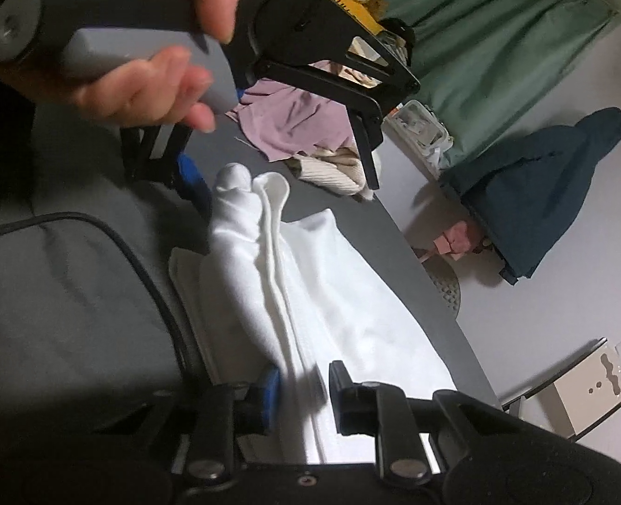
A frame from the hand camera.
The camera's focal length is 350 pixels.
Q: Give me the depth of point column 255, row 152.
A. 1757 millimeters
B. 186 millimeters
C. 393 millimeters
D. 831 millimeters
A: C. 393 millimeters
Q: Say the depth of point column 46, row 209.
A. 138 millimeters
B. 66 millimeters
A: A. 138 millimeters
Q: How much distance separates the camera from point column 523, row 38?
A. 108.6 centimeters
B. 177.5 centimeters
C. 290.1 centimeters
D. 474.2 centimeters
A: A. 108.6 centimeters
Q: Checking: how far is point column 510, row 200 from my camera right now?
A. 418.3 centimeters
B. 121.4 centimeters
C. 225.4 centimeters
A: B. 121.4 centimeters
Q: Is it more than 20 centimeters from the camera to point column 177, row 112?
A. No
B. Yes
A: A. No
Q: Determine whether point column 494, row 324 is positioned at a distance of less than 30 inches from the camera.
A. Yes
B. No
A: B. No
